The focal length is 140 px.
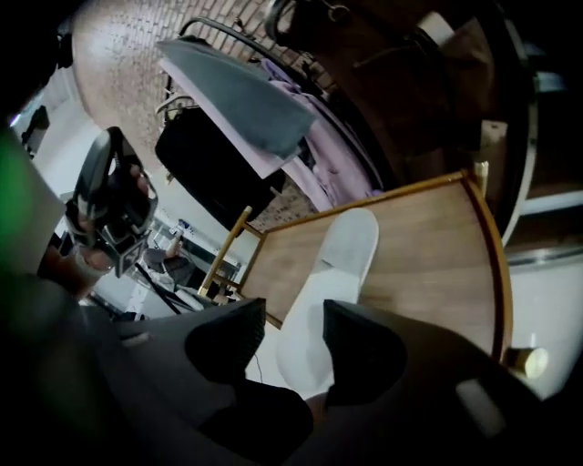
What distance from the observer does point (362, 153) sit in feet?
1.157

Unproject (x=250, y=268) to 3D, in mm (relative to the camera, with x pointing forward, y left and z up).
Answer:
(550, 180, -149)

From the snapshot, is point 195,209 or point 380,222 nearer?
point 380,222

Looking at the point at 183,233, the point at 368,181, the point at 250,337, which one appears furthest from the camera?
the point at 183,233

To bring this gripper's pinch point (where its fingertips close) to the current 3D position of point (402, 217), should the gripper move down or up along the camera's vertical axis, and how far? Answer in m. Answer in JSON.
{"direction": "up", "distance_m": 0.078}

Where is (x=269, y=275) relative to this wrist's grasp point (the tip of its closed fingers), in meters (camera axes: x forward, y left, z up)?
(0.322, 0.070, -0.083)

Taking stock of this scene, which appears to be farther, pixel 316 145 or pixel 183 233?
pixel 183 233

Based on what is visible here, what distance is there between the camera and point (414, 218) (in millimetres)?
172

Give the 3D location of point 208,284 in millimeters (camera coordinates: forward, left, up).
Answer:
(479, 338, -204)

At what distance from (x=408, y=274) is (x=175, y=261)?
2.943 meters

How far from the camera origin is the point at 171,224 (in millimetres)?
1917

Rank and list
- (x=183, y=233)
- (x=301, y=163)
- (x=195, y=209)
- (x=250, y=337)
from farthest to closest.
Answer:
(x=183, y=233) → (x=195, y=209) → (x=301, y=163) → (x=250, y=337)

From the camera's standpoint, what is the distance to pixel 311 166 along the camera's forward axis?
0.444 m

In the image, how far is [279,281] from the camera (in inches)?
14.69

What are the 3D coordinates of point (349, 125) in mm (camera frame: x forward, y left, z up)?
(355, -179, 345)

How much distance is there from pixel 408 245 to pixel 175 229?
112.44 inches

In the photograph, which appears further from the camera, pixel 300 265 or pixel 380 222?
pixel 300 265

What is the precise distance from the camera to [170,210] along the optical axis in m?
1.283

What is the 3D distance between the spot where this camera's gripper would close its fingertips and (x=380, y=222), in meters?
0.209

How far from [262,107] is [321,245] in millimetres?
312

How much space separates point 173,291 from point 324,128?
294.4cm

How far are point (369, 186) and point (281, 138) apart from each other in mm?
266

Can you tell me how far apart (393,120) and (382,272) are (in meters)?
0.285

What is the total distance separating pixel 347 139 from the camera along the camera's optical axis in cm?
33.2

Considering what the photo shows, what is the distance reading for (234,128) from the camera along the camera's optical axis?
0.826 ft

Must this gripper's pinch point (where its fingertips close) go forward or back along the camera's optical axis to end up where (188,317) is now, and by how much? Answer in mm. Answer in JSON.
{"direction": "back", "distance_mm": 58}

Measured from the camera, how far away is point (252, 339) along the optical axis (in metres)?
0.076
